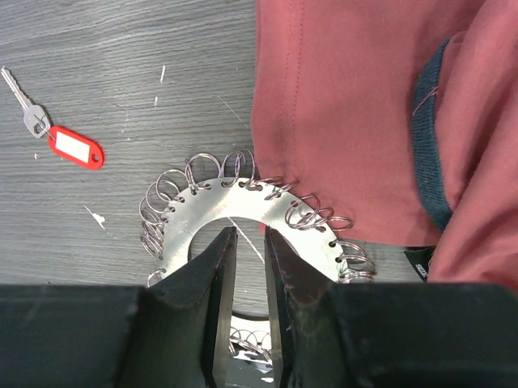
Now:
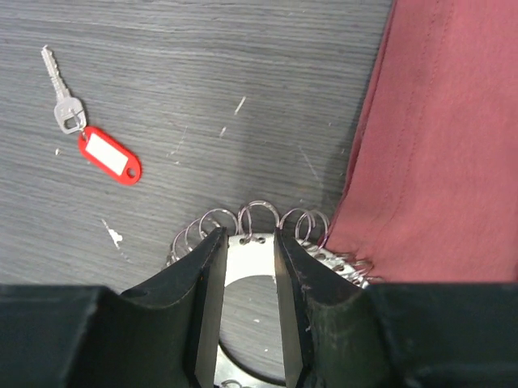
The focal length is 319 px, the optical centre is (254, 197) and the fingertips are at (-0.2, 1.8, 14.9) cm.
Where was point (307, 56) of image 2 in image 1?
[202, 14]
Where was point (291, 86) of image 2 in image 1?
[197, 45]
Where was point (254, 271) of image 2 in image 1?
[210, 217]
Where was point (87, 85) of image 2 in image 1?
[43, 91]
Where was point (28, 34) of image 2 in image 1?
out of view
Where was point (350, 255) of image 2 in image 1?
[281, 181]
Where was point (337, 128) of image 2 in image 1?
[244, 71]
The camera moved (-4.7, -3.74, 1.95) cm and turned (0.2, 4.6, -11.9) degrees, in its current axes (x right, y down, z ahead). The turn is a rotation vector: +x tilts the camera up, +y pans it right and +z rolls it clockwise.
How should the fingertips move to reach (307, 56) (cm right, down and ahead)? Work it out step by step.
Same point in image 1: (202, 14)
Lens distortion: small
Corrected for the turn = (202, 14) rotated by (-0.2, -4.6, 11.9) degrees = (215, 4)
Parallax in x = 215 - 307 = -92 px
Pixels from centre = 215 - 254 = -39 px
Depth = (focal length × move right - pixels from centre × move ahead) / parallax = (319 × (-4.7) - (-39) × 1.95) / (-92) = (-1499.3 - (-76.05)) / (-92) = -1423.25 / (-92) = 15.5 cm
Right of the camera = (x - centre x) × depth / focal length = (307 - 254) × 15.5 / 319 = 2.6 cm
Down from the camera = (y - centre y) × depth / focal length = (56 - 197) × 15.5 / 319 = -6.9 cm
Offset = (right, down, depth) - fingertips = (2.6, -6.9, 15.5) - (-0.2, 1.8, 14.9) = (2.8, -8.7, 0.6) cm
Would closing now pinch that exact spot? no
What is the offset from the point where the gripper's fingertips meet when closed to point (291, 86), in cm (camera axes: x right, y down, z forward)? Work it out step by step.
Same point in image 1: (197, 45)
Lens distortion: small
Corrected for the turn = (197, 45) rotated by (-0.2, -4.6, 11.9) degrees = (204, 33)
Parallax in x = 204 - 291 = -87 px
Pixels from centre = 204 - 254 = -50 px
Depth = (focal length × move right - pixels from centre × move ahead) / parallax = (319 × (-4.7) - (-50) × 1.95) / (-87) = (-1499.3 - (-97.5)) / (-87) = -1401.8 / (-87) = 16.1 cm
Right of the camera = (x - centre x) × depth / focal length = (291 - 254) × 16.1 / 319 = 1.9 cm
Down from the camera = (y - centre y) × depth / focal length = (86 - 197) × 16.1 / 319 = -5.6 cm
Offset = (right, down, depth) - fingertips = (1.9, -5.6, 16.1) - (-0.2, 1.8, 14.9) = (2.1, -7.4, 1.2) cm
Would closing now pinch that exact spot? no
